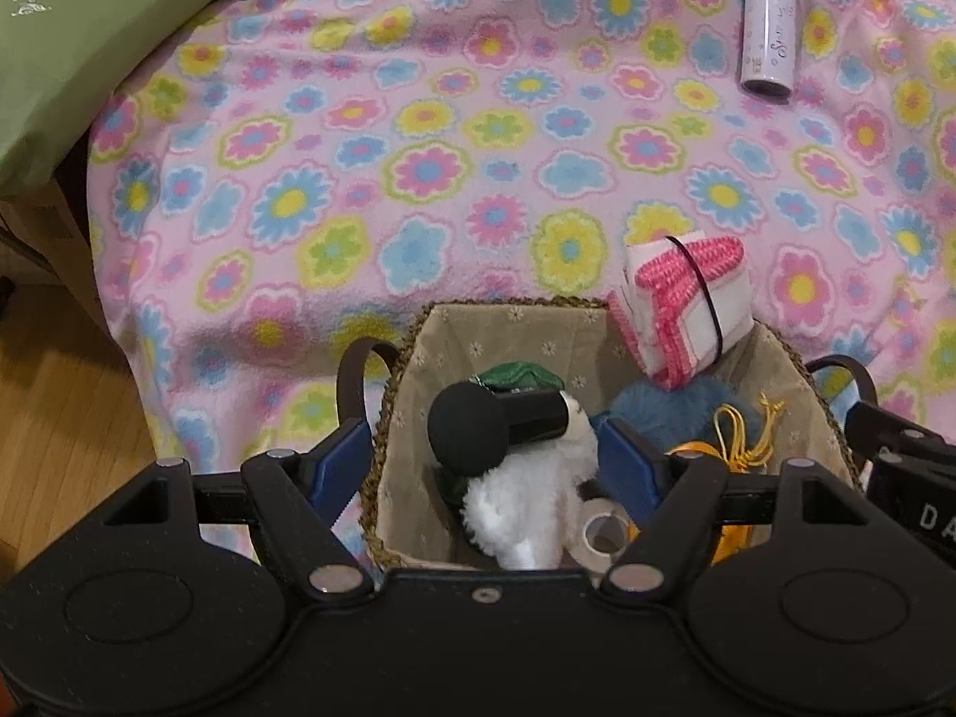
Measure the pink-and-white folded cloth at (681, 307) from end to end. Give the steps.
Physical span ≈ 8.0 cm
Edges: (672, 236), (691, 378)
Span in the image = √((691 − 672)² + (378 − 236)²) = 143 px
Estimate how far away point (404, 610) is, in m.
0.06
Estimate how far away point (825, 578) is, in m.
0.05
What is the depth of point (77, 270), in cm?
53.4
